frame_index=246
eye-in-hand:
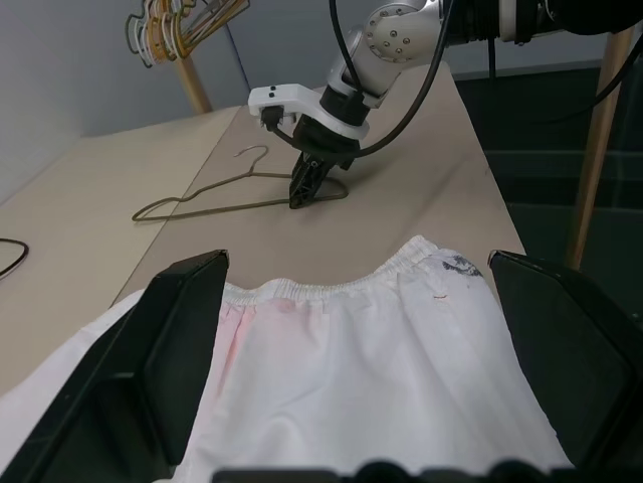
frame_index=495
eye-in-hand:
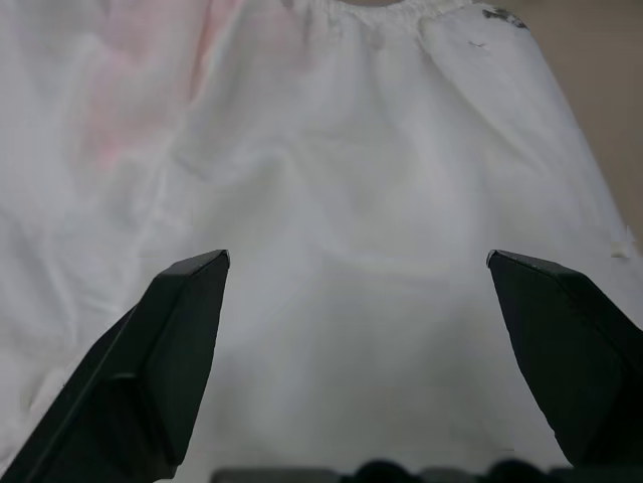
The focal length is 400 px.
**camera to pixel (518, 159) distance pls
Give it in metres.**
I'd estimate 0.186 meters.

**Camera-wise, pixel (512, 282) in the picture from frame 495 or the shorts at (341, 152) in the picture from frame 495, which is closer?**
Pixel (512, 282) in the picture from frame 495.

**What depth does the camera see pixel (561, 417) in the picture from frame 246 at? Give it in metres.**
Somewhere near 0.074 meters.

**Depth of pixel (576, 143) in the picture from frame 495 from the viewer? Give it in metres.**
0.190 meters or so.

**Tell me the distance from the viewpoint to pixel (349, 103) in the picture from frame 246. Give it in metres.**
It's 0.375 meters away.

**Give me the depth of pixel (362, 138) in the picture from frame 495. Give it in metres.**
Pixel (362, 138) in the picture from frame 495 sits about 0.202 meters away.

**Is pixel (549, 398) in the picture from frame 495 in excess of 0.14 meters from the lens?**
no

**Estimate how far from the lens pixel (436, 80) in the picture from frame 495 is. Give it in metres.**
0.223 meters, roughly.

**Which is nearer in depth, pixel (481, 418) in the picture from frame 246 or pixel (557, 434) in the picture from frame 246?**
I'd say pixel (557, 434) in the picture from frame 246.

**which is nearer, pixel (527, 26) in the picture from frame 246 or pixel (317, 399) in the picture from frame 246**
That would be pixel (317, 399) in the picture from frame 246.

